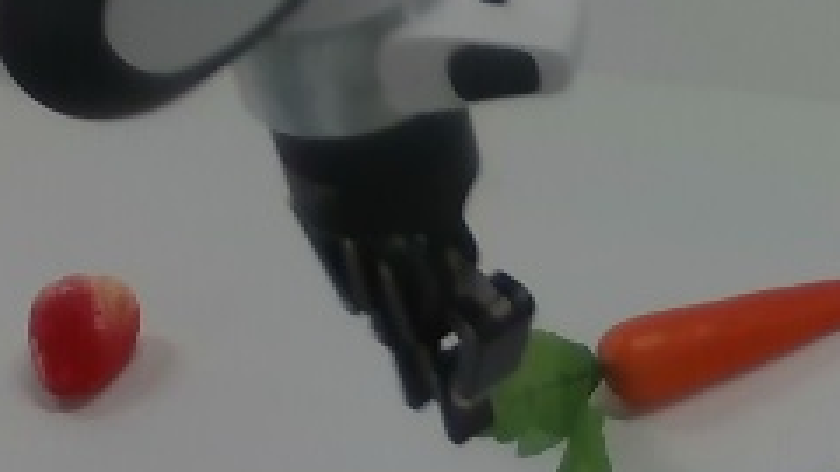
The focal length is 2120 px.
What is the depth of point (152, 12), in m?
0.643
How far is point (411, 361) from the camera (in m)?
0.889
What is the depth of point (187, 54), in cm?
65.7
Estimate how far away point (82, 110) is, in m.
0.659
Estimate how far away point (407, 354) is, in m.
0.886
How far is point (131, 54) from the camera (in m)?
0.645
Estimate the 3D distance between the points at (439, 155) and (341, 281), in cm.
12.4
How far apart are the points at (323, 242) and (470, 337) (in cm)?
10.2
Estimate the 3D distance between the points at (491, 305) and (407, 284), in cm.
4.0
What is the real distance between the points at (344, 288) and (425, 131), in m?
0.137
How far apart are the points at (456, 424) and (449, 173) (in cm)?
13.5
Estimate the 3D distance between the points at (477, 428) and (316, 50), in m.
0.213
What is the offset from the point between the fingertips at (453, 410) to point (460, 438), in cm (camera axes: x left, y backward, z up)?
-0.4, 1.9, -1.0
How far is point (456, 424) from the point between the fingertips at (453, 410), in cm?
2.4
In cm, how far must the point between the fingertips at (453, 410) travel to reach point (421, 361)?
2.6
